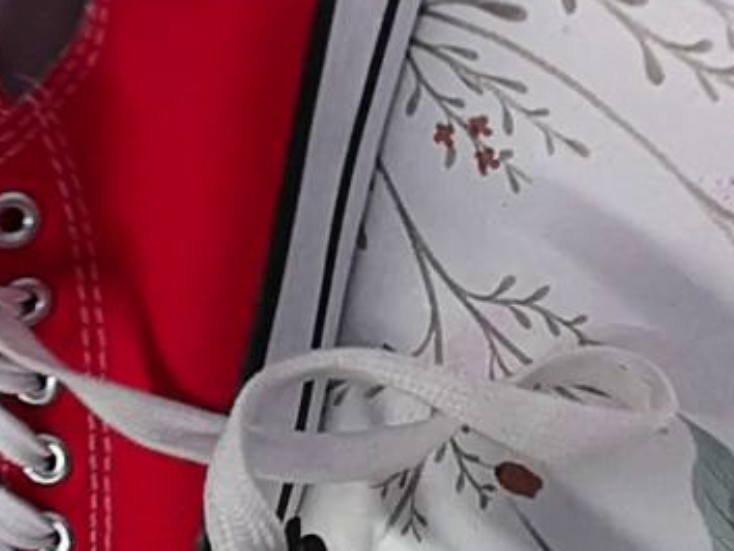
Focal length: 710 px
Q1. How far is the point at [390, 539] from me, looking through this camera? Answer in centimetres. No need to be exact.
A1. Close to 13 cm.

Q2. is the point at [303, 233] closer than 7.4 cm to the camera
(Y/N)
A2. N

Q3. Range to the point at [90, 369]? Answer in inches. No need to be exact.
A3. Around 4 in.

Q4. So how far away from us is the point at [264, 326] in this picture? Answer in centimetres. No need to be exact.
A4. That's 10 cm.

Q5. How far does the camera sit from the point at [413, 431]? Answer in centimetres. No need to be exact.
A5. Its depth is about 11 cm.

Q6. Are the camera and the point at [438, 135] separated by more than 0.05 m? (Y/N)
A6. Y

